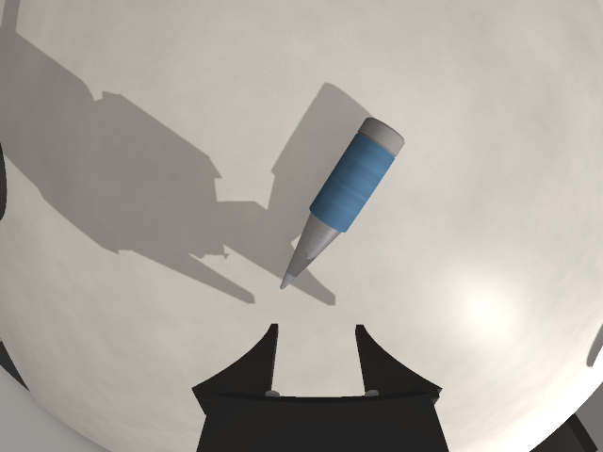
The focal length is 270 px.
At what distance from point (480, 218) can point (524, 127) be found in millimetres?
59

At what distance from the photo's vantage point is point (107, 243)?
0.130 m

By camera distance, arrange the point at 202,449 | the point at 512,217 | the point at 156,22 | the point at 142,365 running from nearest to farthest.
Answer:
the point at 202,449
the point at 156,22
the point at 512,217
the point at 142,365

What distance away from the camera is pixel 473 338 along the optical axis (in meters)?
0.151

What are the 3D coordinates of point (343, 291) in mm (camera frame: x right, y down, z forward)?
(22, 34, 137)

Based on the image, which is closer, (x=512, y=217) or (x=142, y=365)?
(x=512, y=217)

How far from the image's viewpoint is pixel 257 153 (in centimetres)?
11.4

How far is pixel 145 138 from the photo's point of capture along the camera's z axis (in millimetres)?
111

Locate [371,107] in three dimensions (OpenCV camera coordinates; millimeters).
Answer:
(30, -51, 106)

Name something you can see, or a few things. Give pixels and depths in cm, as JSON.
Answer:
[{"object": "marker", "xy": [346, 191], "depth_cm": 10.0}]

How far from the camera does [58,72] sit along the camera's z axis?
0.309 feet

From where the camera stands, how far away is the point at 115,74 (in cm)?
9.9

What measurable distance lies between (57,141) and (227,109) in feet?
0.374

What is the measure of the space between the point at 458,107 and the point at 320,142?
0.069 meters

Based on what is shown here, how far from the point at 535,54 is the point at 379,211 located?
0.136 m

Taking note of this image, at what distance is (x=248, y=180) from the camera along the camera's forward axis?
0.118 m

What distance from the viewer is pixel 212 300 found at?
0.461 ft

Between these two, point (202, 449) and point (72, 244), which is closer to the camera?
point (202, 449)
